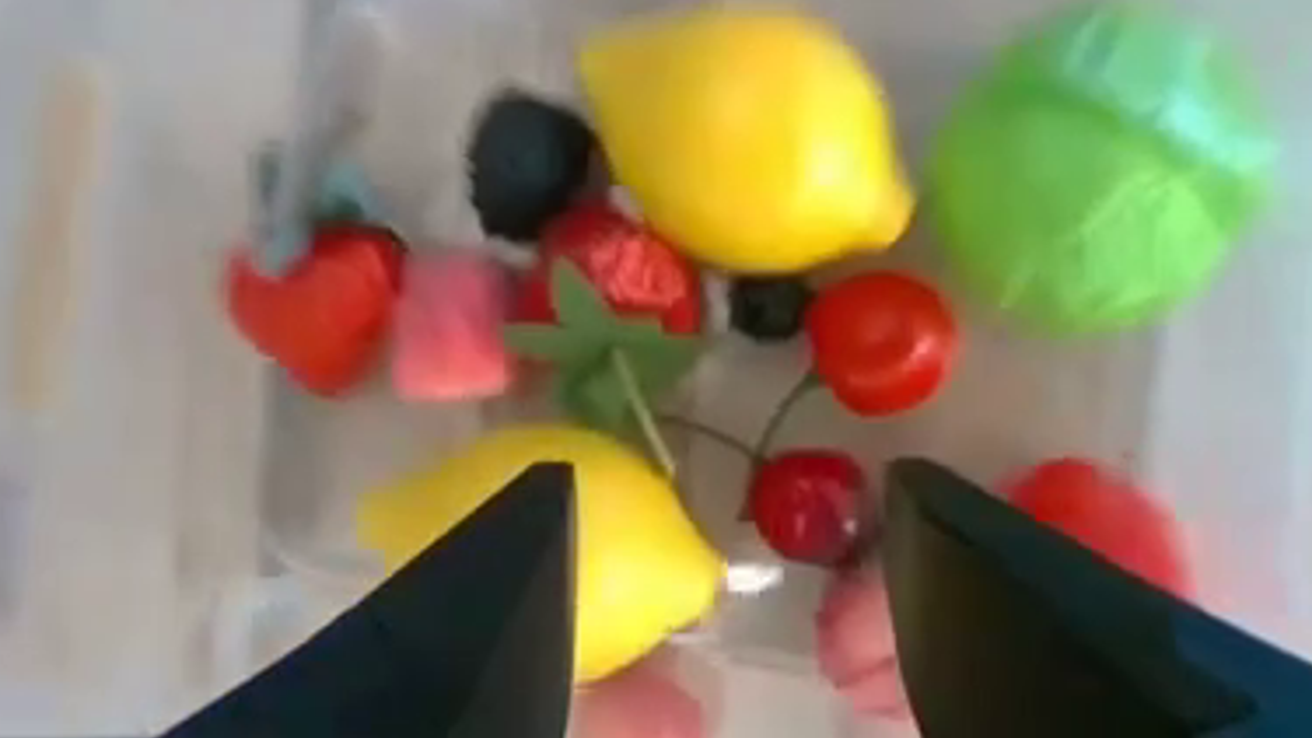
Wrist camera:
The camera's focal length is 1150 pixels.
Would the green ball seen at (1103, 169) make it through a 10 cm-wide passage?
Yes.
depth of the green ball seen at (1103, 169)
0.171 m.
